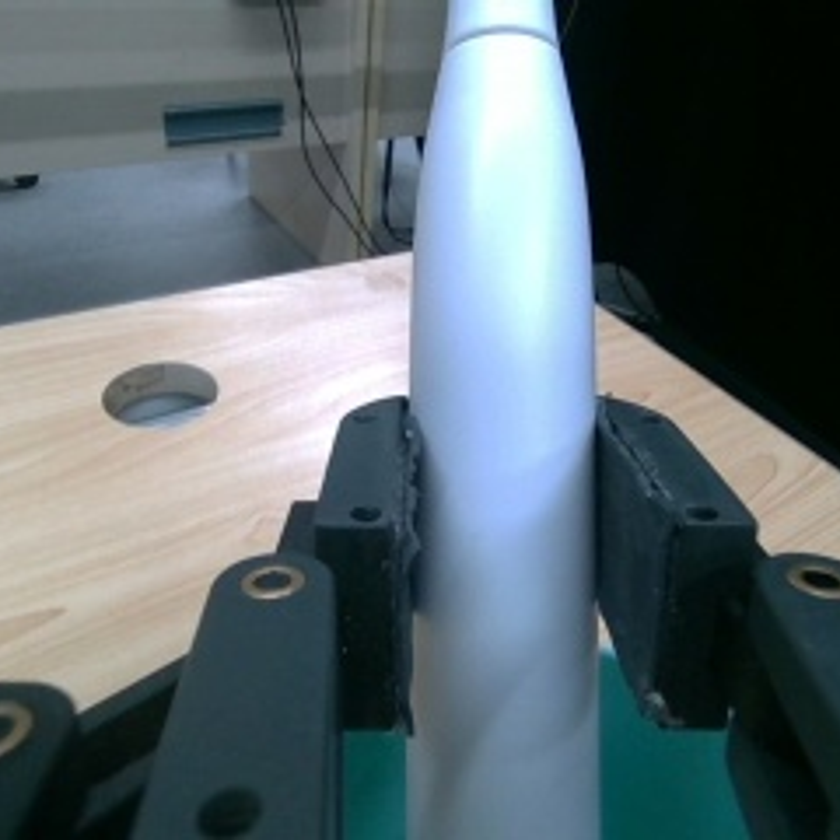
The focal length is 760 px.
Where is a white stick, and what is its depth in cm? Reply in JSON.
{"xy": [505, 743], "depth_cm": 9.1}
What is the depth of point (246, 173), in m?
1.93
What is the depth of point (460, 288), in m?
0.10
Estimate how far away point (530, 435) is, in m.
0.09
